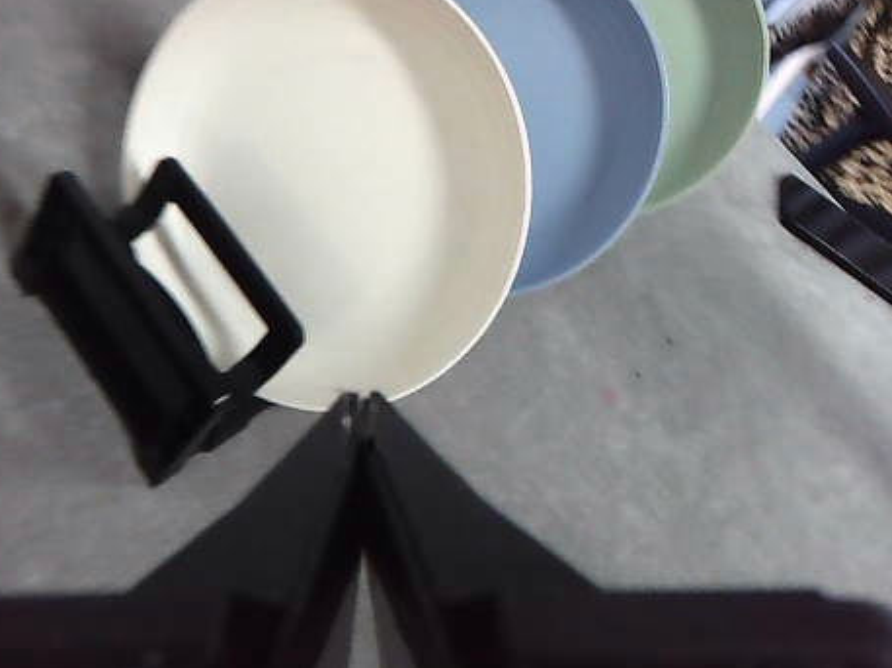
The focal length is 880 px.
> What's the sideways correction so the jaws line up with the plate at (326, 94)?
left by 0.6 in
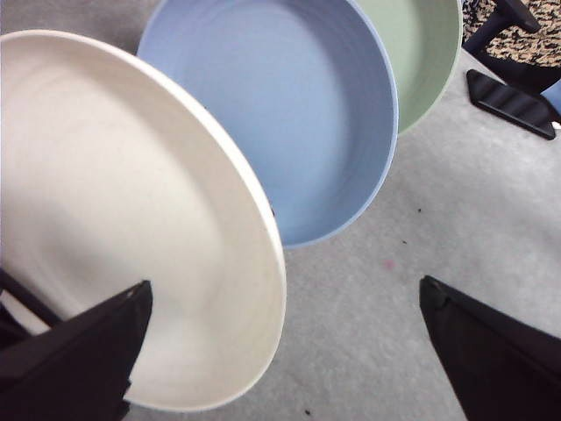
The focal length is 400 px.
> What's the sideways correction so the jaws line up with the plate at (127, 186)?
left by 3.3 in
